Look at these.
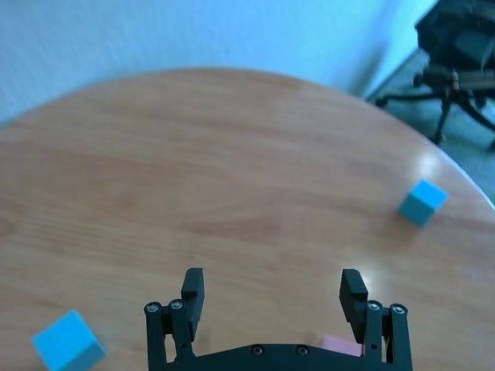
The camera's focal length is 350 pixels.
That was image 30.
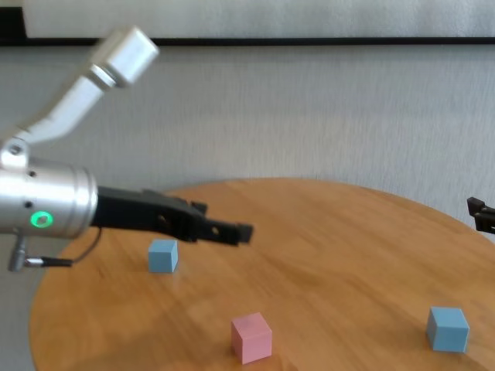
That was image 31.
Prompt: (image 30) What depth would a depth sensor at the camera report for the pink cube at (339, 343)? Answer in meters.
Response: 0.26 meters

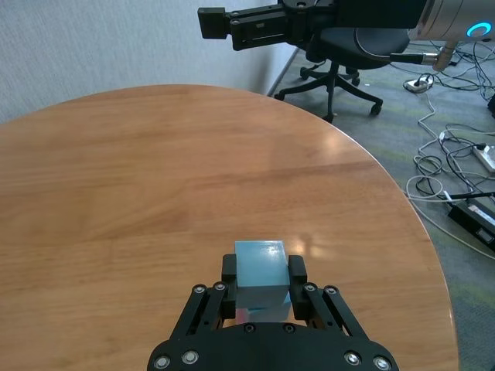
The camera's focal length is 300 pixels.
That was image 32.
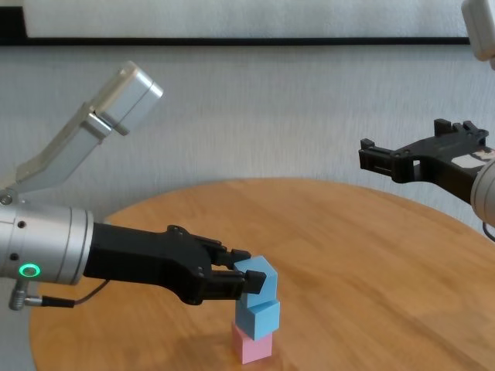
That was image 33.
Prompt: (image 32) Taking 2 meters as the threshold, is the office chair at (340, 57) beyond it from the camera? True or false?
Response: False

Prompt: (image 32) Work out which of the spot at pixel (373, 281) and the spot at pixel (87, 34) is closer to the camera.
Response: The spot at pixel (373, 281)

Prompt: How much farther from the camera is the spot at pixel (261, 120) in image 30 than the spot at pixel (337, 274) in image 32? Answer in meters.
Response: 0.18 meters

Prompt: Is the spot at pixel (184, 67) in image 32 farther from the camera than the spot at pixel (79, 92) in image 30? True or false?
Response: True

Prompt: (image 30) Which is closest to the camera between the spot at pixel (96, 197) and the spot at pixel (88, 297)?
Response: The spot at pixel (88, 297)

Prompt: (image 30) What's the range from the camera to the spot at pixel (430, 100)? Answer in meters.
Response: 1.91 meters

